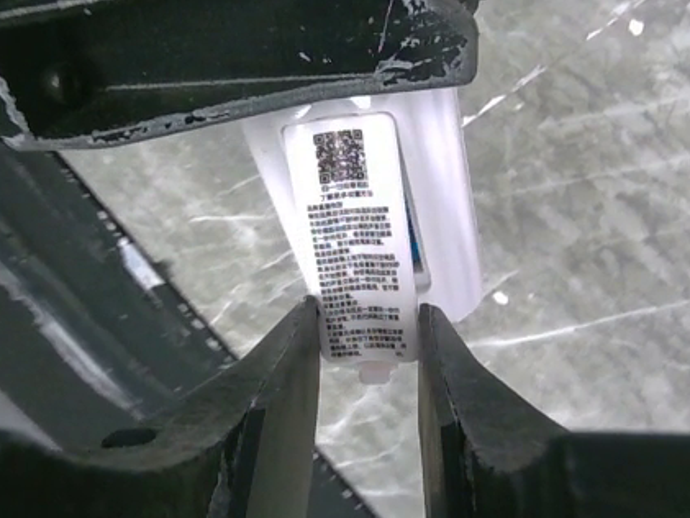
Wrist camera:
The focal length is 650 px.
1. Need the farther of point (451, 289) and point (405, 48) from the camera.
point (451, 289)
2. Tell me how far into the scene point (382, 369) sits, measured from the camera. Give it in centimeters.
15.8
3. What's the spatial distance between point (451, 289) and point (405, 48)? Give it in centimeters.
7.3
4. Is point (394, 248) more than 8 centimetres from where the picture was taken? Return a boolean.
true
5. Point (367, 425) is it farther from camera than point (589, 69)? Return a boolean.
true
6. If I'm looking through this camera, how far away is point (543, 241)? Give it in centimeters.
31.4
